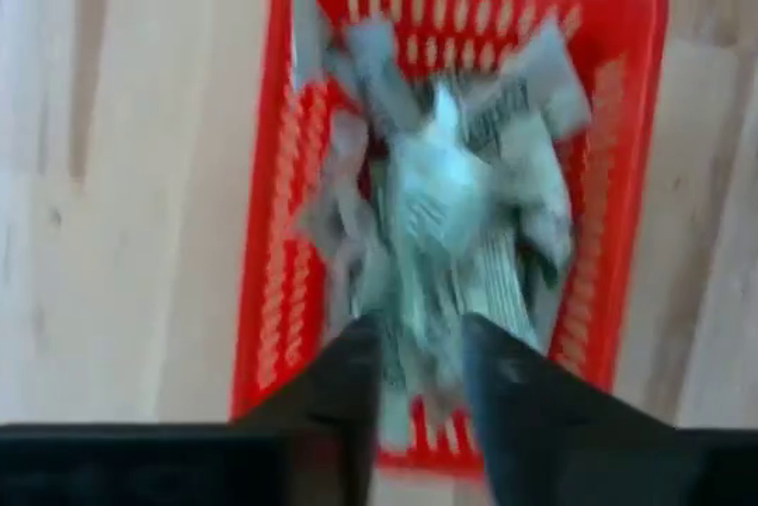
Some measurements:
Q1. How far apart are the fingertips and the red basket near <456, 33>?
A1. 9.8cm.

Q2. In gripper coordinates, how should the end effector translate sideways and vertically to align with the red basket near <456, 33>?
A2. 1.2cm to the right; 7.3cm up.

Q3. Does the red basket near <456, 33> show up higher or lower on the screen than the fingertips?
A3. Higher.

